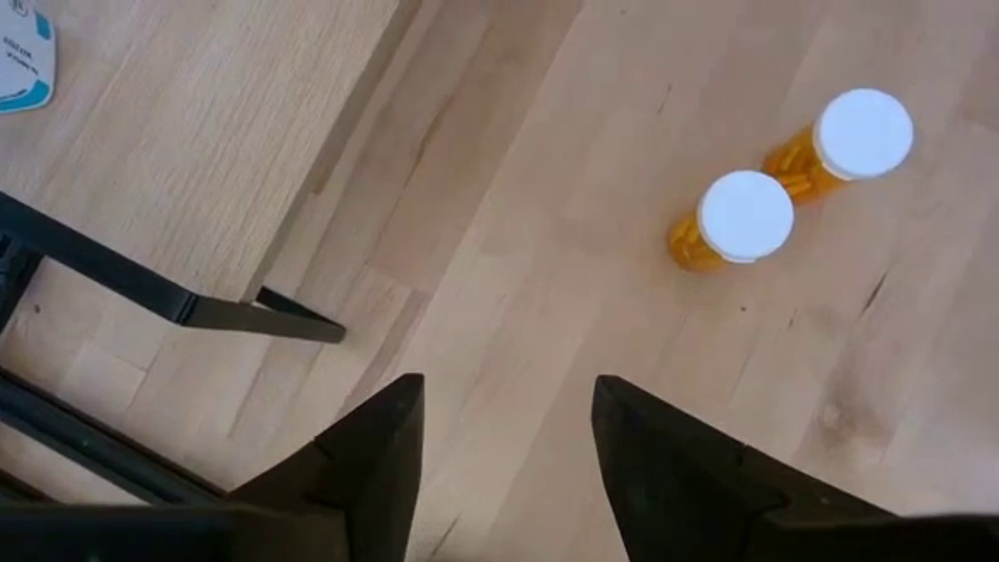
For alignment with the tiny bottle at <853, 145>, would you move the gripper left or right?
right
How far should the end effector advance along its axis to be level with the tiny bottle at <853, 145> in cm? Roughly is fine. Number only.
18
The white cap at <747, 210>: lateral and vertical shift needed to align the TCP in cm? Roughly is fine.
right: 13, then up: 1
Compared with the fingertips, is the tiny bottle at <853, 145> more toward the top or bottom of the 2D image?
top
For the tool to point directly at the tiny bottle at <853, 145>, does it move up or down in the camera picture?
up
